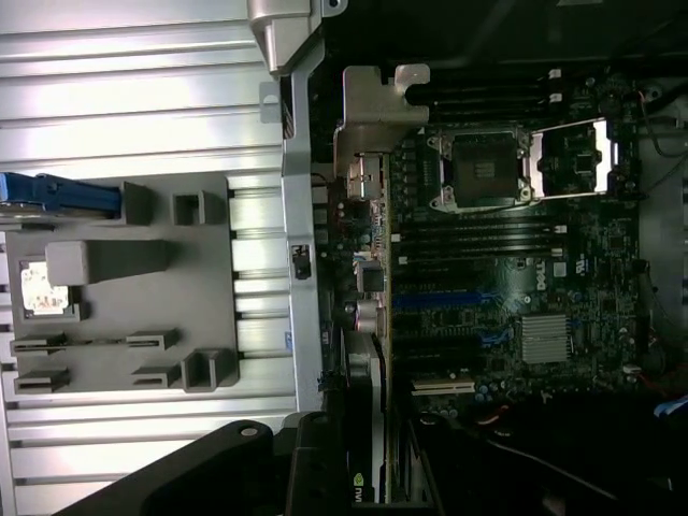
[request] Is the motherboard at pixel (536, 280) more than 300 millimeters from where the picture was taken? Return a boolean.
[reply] True
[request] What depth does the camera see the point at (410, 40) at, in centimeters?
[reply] 32.6 centimeters
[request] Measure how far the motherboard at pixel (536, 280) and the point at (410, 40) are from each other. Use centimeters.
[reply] 23.8 centimeters
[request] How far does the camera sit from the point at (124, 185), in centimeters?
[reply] 36.6 centimeters
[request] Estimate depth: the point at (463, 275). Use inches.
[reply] 15.4 inches
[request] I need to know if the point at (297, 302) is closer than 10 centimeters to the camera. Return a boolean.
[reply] False
